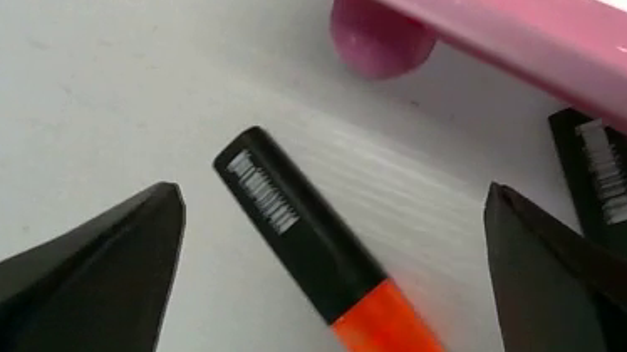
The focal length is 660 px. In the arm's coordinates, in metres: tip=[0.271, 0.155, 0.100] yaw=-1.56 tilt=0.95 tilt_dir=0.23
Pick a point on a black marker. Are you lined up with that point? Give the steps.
Black marker: at (621, 193)
Where the gripper would land if it went straight down: (412, 181)
Offset right in the image ≈ 0.068 m
Offset up in the image ≈ -0.001 m
Image right, in the arm's axes = (cos(yaw), sin(yaw)) = (cos(-1.56), sin(-1.56)) = (0.011, -1.000)
Image up, in the arm's axes = (-sin(yaw), cos(yaw)) = (1.000, 0.011)
Move = offset right × image right + offset up × image up = 0.068 × (0.011, -1.000) + (-0.001) × (1.000, 0.011) = (0.000, -0.068) m
Goal = tip + move = (0.271, 0.155) + (0.000, -0.068) = (0.271, 0.087) m
Length of the move = √(0.000² + (-0.068)²) = 0.068 m
Lined up (within 0.02 m)? 0.068 ≥ 0.02, so no
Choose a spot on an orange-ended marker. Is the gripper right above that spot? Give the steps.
Orange-ended marker: at (327, 260)
Where the gripper would land if it went straight down: (412, 181)
Offset right in the image ≈ -0.025 m
Offset up in the image ≈ -0.027 m
Image right, in the arm's axes = (cos(yaw), sin(yaw)) = (cos(-1.56), sin(-1.56)) = (0.011, -1.000)
Image up, in the arm's axes = (-sin(yaw), cos(yaw)) = (1.000, 0.011)
Move = offset right × image right + offset up × image up = -0.025 × (0.011, -1.000) + (-0.027) × (1.000, 0.011) = (-0.027, 0.025) m
Goal = tip + move = (0.271, 0.155) + (-0.027, 0.025) = (0.244, 0.180) m
Length of the move = √((-0.027)² + 0.025²) = 0.037 m
Lined up (within 0.02 m)? 0.037 ≥ 0.02, so no
